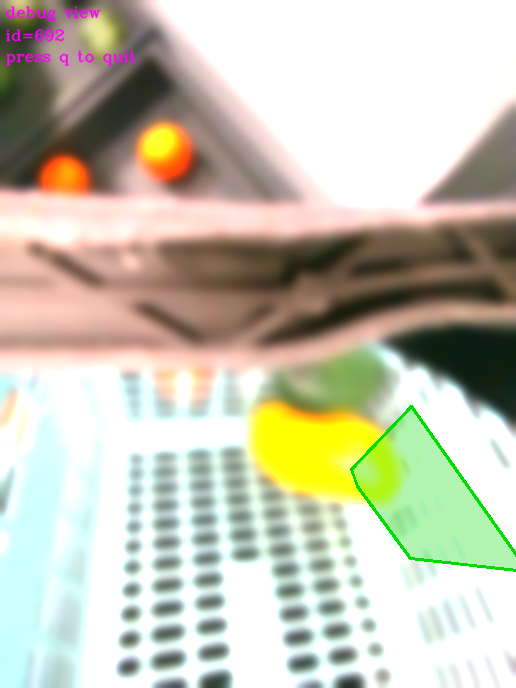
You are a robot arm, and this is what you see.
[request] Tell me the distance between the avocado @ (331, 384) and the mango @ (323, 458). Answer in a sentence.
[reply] Going straight from the avocado @ (331, 384) to the mango @ (323, 458) covers 2.1 inches.
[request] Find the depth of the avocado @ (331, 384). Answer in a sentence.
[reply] Seen from the camera, the avocado @ (331, 384) lies at a depth of 10.6 inches.
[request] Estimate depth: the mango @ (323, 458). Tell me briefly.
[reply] From the lens, the mango @ (323, 458) is about 11.2 inches away.
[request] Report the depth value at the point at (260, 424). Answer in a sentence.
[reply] The distance from the camera to the point at (260, 424) is 12.3 inches.
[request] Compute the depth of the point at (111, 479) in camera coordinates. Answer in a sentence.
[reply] The point at (111, 479) has a depth from the camera of 12.3 inches.
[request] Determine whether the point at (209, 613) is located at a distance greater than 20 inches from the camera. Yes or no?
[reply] no
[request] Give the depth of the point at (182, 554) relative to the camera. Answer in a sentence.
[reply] The range from the camera to the point at (182, 554) is 11.4 inches.
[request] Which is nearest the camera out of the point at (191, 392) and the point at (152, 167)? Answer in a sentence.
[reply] When the point at (191, 392) and the point at (152, 167) are compared by distance to the camera, the closer is the point at (191, 392).
